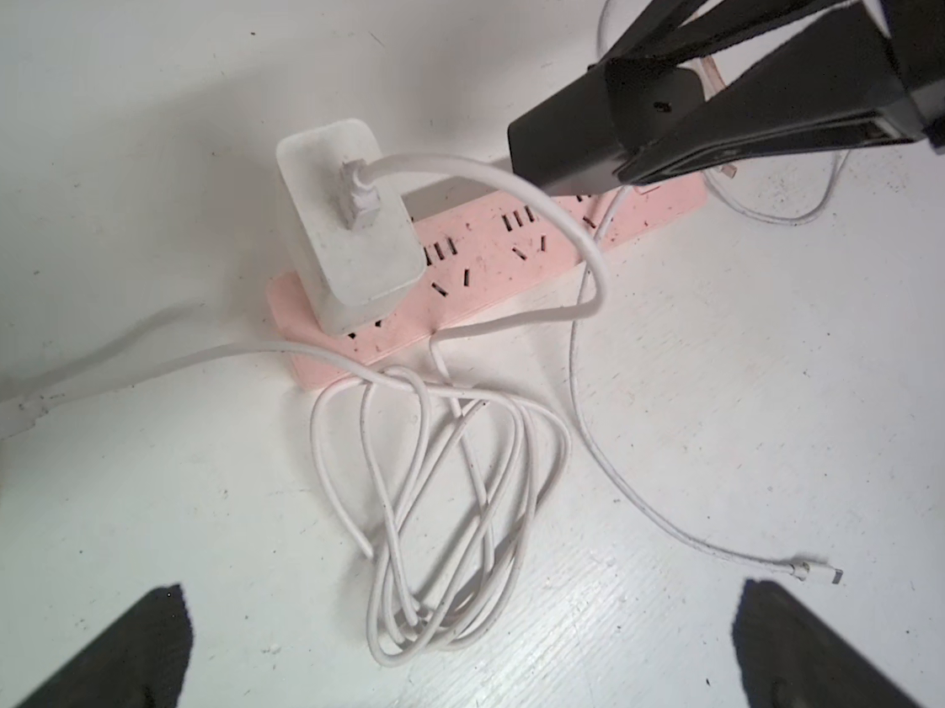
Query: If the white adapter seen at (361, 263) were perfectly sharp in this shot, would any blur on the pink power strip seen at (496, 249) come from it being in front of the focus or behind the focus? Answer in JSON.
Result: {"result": "behind the focus"}
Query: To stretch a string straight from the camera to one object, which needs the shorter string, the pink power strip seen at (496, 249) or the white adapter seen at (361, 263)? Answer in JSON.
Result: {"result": "the white adapter"}
